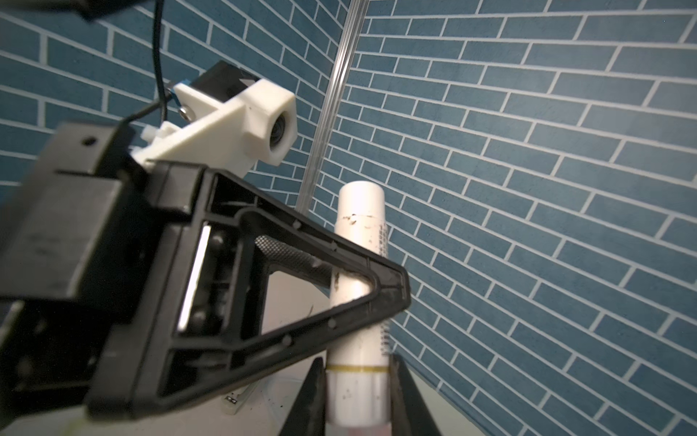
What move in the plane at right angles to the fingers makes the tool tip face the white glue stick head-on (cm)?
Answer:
Just 0.3 centimetres to the right and 1.2 centimetres up.
